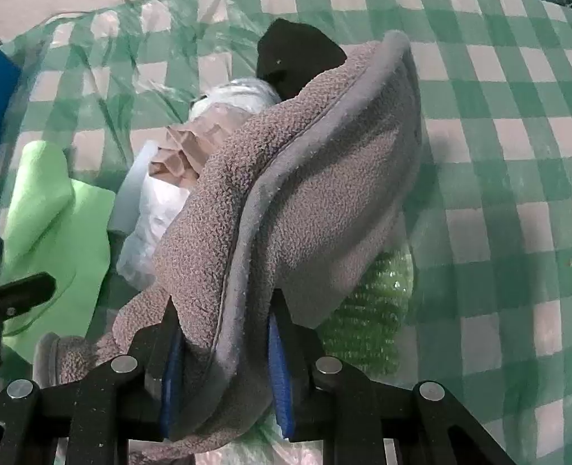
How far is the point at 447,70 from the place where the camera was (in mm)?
234

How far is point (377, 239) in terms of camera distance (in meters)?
0.141

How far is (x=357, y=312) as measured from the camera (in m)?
0.193

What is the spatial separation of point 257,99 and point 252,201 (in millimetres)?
98

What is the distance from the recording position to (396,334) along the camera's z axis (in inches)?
7.64

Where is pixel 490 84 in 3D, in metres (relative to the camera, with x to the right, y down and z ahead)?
(0.173, -0.114, 0.230)

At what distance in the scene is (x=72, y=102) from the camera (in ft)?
0.788

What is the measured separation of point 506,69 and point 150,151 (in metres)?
0.300

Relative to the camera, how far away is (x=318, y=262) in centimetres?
11.7

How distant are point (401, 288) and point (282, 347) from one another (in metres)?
0.139

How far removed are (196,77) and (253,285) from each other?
20.8cm

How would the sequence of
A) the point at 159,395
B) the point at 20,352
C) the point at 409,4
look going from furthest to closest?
the point at 409,4 → the point at 20,352 → the point at 159,395

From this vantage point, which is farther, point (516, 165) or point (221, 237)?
point (516, 165)

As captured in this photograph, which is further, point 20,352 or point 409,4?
point 409,4

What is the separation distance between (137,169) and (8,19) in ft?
3.634

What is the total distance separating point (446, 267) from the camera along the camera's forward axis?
0.674 feet

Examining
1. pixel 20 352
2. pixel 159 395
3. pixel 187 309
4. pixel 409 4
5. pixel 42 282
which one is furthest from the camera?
pixel 409 4

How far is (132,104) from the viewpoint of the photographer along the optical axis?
0.796 feet

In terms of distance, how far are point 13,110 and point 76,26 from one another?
0.352 ft

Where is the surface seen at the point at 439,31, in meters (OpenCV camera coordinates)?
(0.138, -0.164, 0.237)

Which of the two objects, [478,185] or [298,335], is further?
[478,185]

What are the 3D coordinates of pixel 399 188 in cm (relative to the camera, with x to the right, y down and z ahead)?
(4.7, -1.7, 13.5)

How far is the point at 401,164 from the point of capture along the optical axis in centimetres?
12.7
